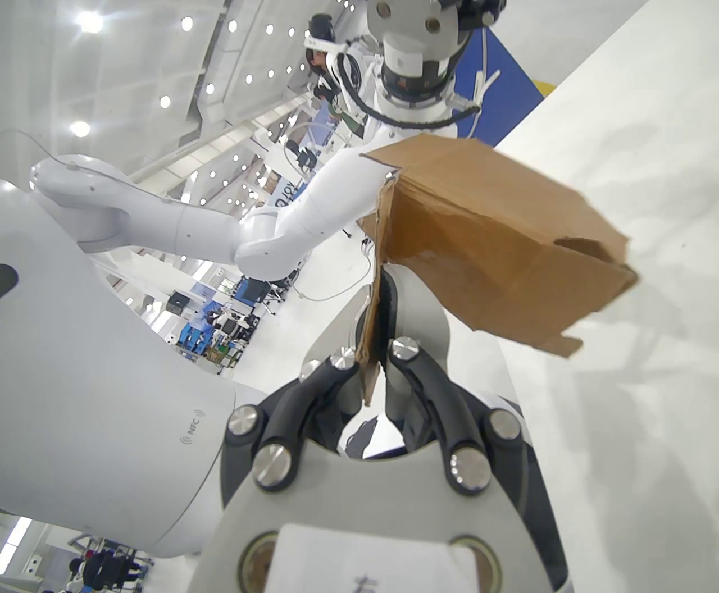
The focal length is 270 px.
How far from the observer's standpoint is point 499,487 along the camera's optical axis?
0.055m

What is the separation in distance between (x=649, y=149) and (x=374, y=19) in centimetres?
33.6

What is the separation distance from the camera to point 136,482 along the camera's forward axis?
247 mm

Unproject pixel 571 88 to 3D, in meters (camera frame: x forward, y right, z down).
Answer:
(0.463, 0.360, -0.356)

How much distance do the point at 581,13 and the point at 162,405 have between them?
10.749ft

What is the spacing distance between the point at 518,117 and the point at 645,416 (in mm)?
1360

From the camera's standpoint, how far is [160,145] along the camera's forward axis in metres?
4.790

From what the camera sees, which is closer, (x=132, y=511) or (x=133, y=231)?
(x=132, y=511)

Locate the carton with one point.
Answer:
(494, 241)

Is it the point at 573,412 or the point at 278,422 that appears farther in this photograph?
the point at 573,412

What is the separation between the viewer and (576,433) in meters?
0.224

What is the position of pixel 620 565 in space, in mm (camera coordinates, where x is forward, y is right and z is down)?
(160, 166, 185)

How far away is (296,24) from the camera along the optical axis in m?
5.409

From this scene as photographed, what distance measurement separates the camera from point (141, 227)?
1.248 ft

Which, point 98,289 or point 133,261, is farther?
point 133,261

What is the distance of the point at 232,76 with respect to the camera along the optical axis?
4998mm

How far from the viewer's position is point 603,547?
0.172m

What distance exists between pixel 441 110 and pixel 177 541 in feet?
1.708
